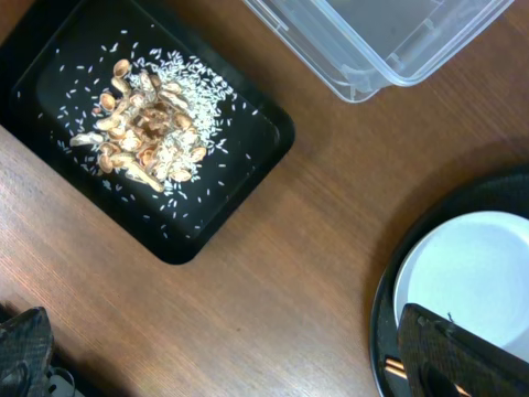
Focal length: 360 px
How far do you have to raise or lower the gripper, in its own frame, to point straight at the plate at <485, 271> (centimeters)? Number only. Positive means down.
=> 16.7
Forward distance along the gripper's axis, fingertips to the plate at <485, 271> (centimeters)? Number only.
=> 24.1
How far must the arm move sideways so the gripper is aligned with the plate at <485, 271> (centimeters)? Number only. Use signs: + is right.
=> 27.9
